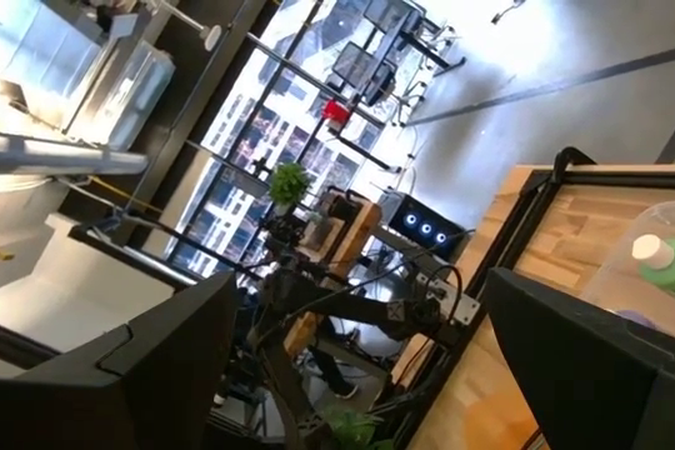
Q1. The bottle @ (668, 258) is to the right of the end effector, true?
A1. yes

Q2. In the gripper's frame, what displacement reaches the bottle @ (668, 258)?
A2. 30.5 centimetres right, 10.9 centimetres down, 24.7 centimetres forward

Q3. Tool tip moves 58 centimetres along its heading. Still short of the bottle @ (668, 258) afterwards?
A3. no

